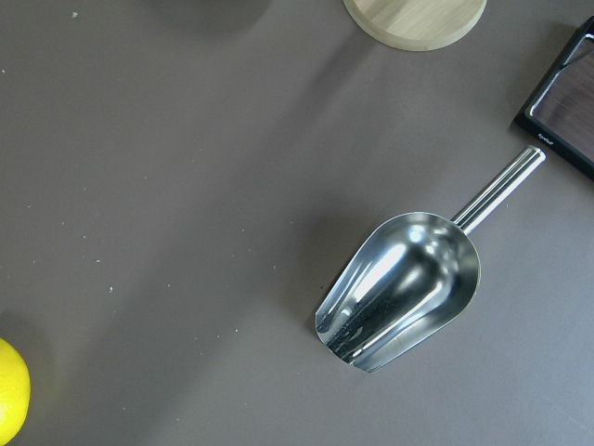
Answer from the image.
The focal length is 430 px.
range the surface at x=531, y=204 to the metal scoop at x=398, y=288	158mm
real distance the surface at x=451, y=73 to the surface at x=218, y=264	287mm
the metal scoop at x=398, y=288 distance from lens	365mm
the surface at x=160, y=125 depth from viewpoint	390mm
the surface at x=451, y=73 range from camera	417mm
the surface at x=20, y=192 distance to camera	374mm
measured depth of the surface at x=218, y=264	378mm
